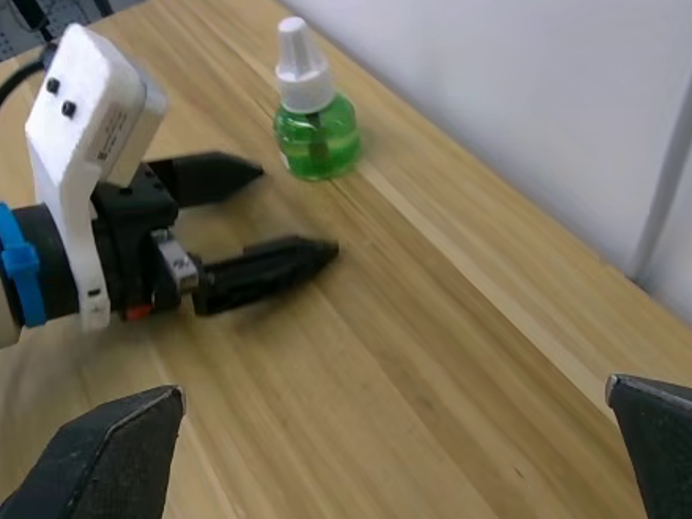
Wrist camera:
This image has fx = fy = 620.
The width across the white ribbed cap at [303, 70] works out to 3 centimeters.
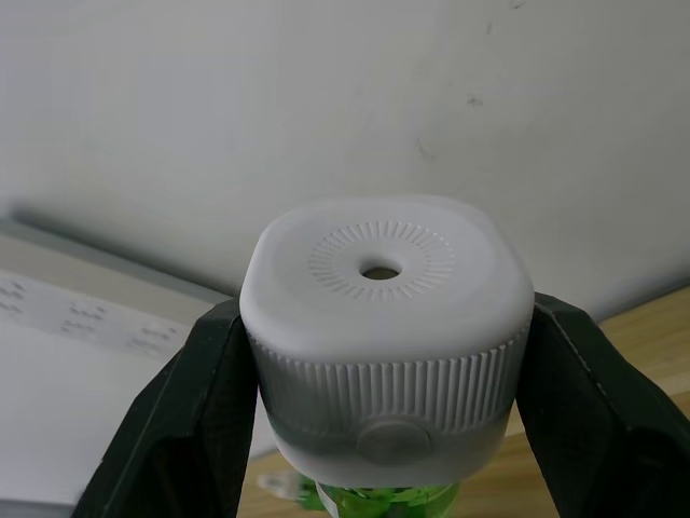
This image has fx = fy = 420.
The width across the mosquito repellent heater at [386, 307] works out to 5 centimeters.
